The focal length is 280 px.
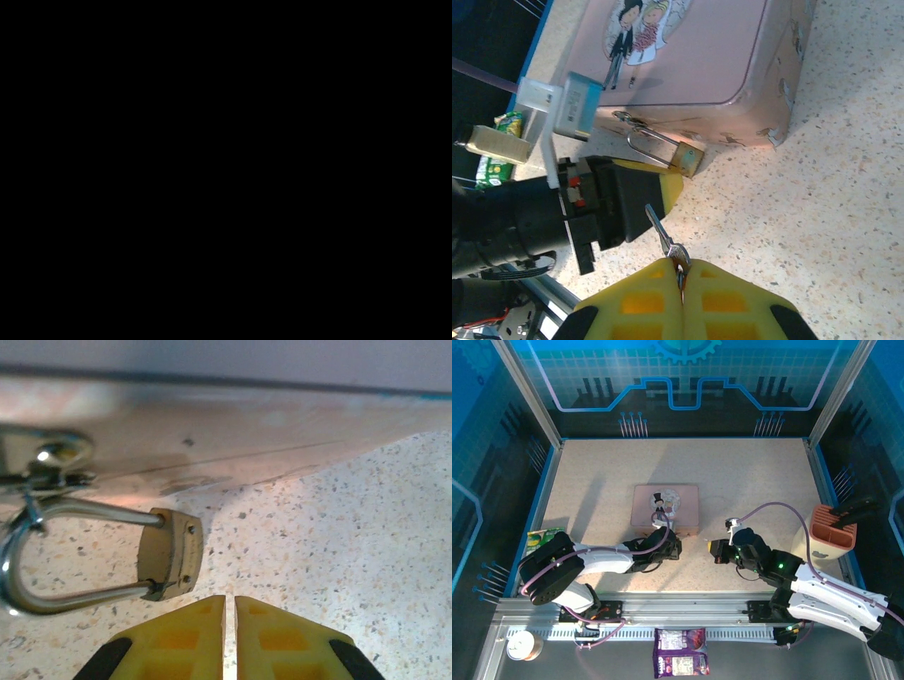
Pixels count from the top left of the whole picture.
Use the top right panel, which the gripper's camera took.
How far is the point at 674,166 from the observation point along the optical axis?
274 mm

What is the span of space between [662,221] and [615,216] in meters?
0.088

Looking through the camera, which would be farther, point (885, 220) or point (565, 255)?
point (565, 255)

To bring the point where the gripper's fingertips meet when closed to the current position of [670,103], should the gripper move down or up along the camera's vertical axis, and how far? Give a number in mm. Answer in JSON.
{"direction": "up", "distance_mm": 84}

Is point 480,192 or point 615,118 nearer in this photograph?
point 480,192

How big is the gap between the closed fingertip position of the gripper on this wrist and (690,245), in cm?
16.8

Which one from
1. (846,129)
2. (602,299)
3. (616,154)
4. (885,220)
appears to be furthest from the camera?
(616,154)

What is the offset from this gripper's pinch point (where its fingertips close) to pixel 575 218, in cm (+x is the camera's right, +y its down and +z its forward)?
(-6.8, -0.6, 8.3)

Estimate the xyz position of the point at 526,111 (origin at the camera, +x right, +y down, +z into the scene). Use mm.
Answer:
(-317, -127, 570)

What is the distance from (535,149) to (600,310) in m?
0.504

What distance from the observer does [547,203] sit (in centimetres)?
19.0

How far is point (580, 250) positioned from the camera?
0.178 meters

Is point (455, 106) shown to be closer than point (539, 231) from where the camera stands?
No

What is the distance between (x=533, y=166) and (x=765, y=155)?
0.411m

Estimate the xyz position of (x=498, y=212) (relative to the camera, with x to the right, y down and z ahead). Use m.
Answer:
(-0.119, 0.026, 0.181)

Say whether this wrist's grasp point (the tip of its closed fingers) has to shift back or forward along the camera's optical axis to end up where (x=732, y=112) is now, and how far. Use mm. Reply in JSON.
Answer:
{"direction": "forward", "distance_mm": 85}

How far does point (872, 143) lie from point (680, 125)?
0.144m

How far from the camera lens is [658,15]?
24.0 cm

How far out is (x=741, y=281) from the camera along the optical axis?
0.247 feet

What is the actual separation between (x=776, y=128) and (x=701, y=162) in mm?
85

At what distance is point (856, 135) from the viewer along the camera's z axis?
20.1cm

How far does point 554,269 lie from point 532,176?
18.6 centimetres

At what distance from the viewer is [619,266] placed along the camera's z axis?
301mm

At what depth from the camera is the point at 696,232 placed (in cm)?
25.7

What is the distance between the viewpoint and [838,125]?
8.28 inches

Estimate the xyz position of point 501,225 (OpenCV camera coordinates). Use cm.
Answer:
(-11.6, 3.5, 18.0)

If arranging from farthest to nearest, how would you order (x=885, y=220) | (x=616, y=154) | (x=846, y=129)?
(x=616, y=154)
(x=846, y=129)
(x=885, y=220)
